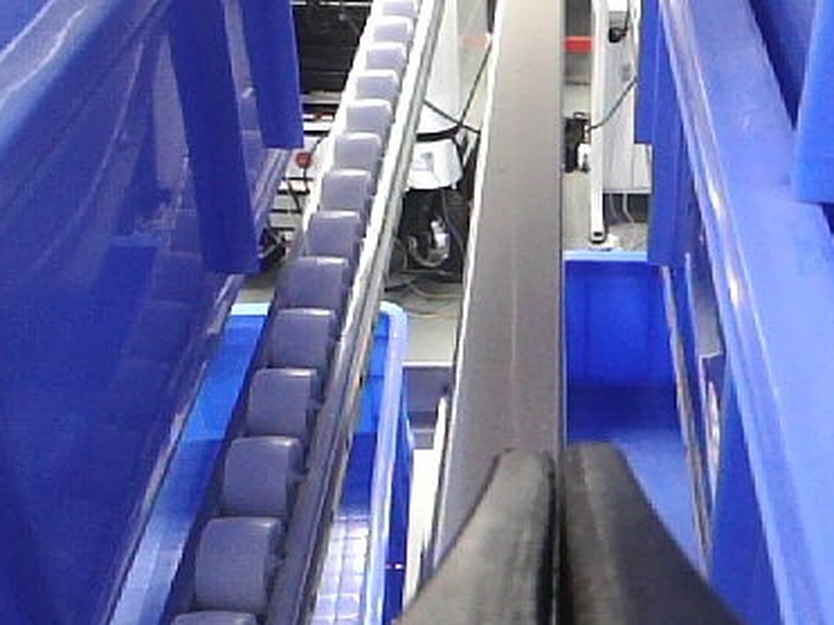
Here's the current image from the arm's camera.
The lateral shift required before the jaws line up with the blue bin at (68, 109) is 4 in to the left.
